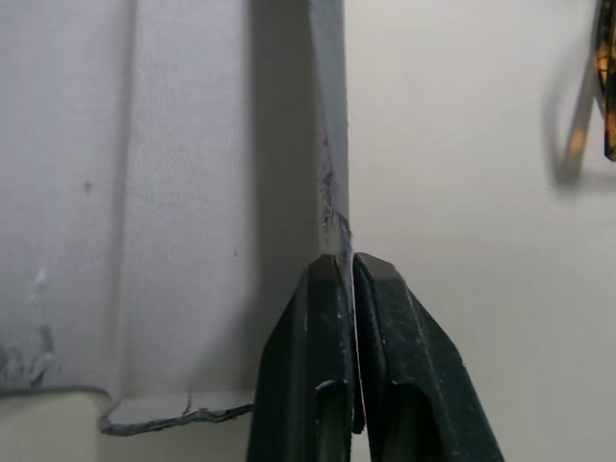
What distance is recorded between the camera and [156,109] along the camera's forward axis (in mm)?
117

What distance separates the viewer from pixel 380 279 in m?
0.07

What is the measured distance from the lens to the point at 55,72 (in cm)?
12.4

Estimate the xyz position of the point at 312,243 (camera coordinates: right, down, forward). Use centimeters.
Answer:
(0.1, 0.3, 10.8)

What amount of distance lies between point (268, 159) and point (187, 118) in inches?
1.14

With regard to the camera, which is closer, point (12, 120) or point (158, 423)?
point (158, 423)

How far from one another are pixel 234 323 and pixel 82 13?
118 mm

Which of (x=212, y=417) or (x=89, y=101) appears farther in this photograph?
(x=89, y=101)

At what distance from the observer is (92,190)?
113 millimetres

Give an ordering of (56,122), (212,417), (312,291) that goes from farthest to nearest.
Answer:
(56,122)
(212,417)
(312,291)

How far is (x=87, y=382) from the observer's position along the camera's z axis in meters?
0.10

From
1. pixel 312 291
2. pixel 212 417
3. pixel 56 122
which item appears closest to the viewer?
pixel 312 291

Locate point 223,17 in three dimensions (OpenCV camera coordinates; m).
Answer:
(-0.028, -0.070, 0.122)

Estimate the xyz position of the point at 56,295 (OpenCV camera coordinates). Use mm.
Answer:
(-72, 18, 107)

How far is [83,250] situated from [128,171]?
0.03m

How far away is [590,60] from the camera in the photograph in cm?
12.3

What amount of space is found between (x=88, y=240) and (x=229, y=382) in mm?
59

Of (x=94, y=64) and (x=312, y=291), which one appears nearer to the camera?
(x=312, y=291)

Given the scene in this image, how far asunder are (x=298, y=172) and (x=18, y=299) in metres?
0.09

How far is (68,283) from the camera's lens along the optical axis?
108 mm

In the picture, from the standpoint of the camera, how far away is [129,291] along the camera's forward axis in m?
0.11

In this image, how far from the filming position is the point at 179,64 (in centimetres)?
12.0

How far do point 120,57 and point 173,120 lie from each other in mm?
32
